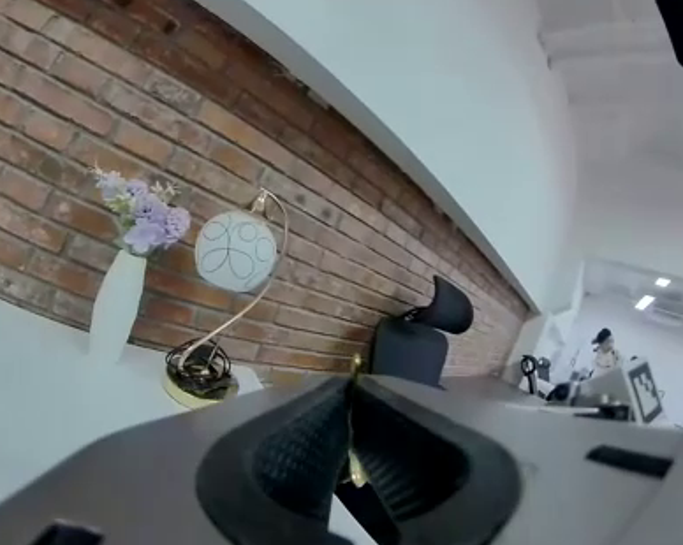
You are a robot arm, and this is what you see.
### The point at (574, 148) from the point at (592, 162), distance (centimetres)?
Somewhere around 45 cm.

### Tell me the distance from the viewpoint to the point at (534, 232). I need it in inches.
Approximately 56 in.

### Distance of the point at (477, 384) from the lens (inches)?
Around 62 in.

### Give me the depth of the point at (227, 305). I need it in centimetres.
It's about 61 cm away.

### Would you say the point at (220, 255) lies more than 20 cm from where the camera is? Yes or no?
Yes.

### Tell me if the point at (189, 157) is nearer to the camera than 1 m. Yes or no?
Yes.

